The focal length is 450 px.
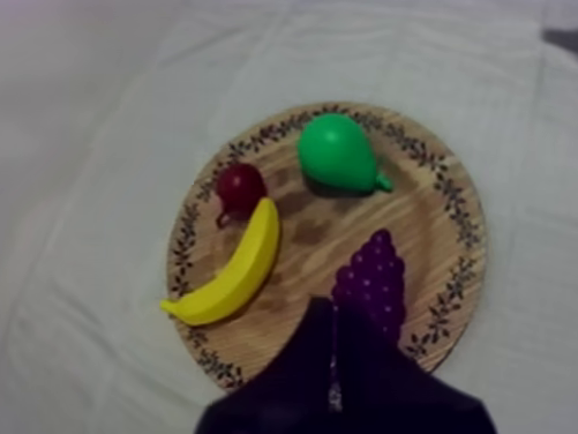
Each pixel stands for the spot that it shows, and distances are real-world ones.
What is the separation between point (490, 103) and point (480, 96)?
0.01 meters

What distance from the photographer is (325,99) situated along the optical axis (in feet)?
1.68

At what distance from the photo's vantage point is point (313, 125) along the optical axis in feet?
1.39

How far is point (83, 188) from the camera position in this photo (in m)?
0.60

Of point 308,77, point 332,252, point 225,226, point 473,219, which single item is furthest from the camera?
point 308,77

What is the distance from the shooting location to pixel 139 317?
483 millimetres

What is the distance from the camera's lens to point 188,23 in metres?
0.67

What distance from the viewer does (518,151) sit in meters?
0.41

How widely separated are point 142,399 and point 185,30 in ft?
1.80

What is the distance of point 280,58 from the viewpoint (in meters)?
0.57

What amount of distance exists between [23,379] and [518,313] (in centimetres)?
61.0

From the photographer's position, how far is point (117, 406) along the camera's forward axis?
0.45 meters

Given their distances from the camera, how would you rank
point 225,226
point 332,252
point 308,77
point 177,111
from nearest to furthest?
point 332,252, point 225,226, point 308,77, point 177,111

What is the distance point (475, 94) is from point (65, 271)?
562 mm

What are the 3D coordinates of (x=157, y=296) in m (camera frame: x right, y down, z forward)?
(-0.150, 0.089, 0.486)

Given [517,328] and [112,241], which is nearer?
[517,328]

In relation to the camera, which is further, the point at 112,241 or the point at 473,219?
the point at 112,241

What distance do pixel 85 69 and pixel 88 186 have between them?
17.2cm

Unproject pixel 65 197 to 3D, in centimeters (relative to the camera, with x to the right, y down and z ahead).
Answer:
(-33.4, -2.9, 60.5)

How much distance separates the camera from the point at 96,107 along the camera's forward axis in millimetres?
620

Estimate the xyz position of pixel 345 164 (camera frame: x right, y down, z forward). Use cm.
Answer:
(5.3, -4.9, 41.3)

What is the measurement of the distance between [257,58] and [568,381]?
53.1cm

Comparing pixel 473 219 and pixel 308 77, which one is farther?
pixel 308 77
